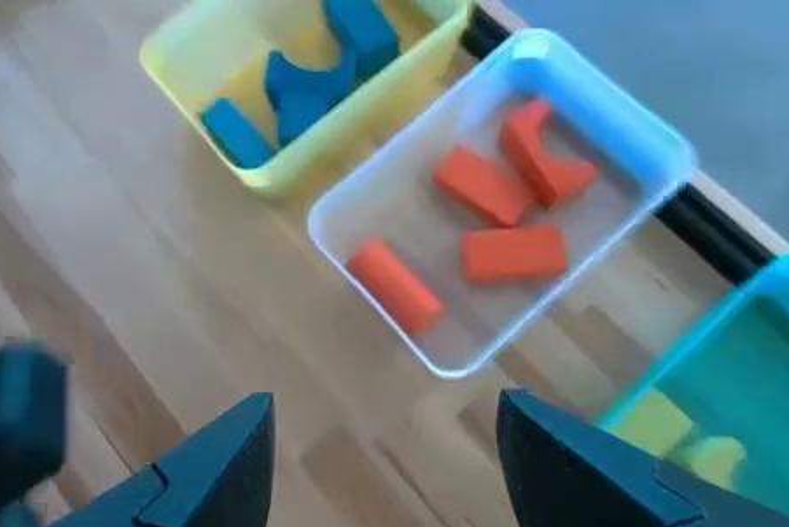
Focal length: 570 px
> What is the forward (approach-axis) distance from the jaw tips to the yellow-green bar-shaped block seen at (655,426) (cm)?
17.2
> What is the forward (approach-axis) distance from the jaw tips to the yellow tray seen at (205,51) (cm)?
34.0
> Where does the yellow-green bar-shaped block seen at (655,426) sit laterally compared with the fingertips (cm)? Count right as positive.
+16.3
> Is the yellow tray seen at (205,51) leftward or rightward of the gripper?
left
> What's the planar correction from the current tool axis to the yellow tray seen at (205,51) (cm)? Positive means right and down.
(-10.3, -9.1)
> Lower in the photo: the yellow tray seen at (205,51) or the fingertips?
the fingertips
